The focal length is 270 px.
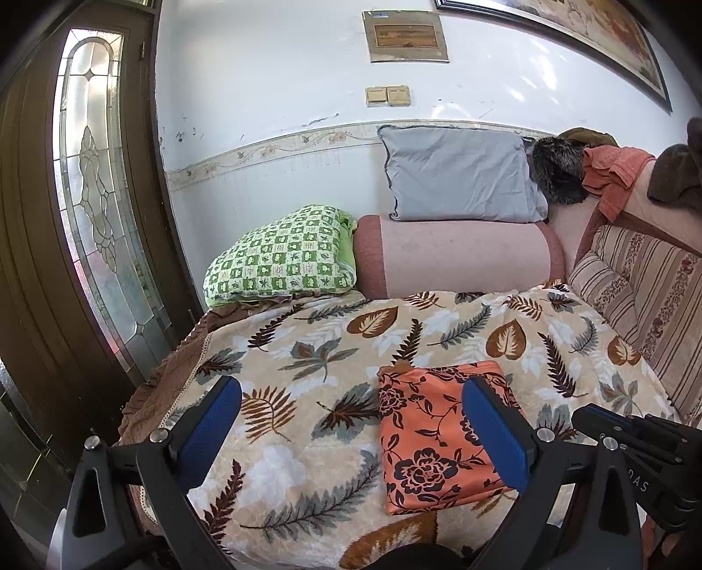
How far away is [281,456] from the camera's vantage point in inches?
14.58

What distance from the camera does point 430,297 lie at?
0.803 m

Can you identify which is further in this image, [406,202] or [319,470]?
[406,202]

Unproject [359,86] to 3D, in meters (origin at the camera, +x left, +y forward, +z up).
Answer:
(-0.036, 0.786, 0.819)

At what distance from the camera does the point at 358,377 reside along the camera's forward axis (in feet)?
1.780

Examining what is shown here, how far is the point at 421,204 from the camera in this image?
86.2cm

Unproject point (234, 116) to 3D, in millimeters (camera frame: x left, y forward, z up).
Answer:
(479, 855, 771)

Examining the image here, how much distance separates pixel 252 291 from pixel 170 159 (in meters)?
0.828

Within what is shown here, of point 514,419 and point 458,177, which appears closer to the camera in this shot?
point 514,419

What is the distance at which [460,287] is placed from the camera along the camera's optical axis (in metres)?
0.816

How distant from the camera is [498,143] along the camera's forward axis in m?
0.750

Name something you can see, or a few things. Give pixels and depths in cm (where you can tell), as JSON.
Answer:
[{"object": "leaf-patterned blanket", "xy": [307, 351], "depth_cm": 63.0}, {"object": "green checked pillow", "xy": [285, 259], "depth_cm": 78.1}, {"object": "pink bolster", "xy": [456, 254], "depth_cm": 80.2}, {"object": "grey cushion", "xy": [461, 176], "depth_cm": 80.6}, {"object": "striped cushion", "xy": [645, 290]}]

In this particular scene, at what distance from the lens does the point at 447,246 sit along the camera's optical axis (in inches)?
31.84

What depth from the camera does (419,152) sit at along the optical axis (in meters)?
0.809

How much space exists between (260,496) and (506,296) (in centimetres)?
80.4

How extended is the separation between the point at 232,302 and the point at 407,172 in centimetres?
70.8

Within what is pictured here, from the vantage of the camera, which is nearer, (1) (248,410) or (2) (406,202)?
(1) (248,410)

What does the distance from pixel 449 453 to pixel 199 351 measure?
2.056ft
